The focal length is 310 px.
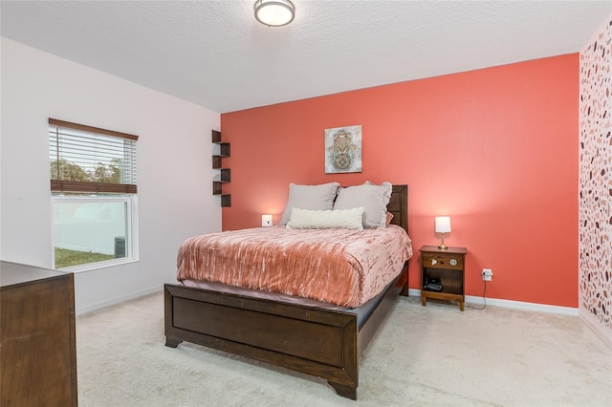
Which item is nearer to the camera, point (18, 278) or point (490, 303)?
point (18, 278)

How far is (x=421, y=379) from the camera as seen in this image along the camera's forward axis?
6.14ft

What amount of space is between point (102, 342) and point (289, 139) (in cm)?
301

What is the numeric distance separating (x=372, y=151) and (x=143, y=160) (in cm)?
272

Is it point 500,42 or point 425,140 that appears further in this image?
point 425,140

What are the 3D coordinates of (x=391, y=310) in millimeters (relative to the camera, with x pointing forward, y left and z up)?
(3062, -846, -1054)

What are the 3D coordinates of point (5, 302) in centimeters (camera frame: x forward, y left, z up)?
(100, 97, -32)

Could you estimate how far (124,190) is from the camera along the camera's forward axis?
3.45 metres

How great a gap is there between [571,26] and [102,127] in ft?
14.1

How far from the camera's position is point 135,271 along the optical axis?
354cm

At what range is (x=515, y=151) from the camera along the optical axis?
3.09 metres

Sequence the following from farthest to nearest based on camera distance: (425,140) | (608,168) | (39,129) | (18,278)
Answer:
(425,140) > (39,129) > (608,168) > (18,278)

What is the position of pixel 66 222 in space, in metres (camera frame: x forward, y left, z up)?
(3.03, 2.34, -0.18)

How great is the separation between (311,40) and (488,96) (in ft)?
6.36

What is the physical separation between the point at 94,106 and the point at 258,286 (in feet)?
8.76

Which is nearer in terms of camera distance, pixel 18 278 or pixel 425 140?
pixel 18 278

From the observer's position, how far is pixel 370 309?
2102 millimetres

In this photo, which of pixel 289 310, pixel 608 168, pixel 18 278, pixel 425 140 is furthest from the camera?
pixel 425 140

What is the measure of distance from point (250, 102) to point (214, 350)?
3191 millimetres

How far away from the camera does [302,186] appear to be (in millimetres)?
3738

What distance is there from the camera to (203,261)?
224 centimetres

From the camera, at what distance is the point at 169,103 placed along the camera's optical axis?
3.96m

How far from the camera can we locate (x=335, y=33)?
249 cm
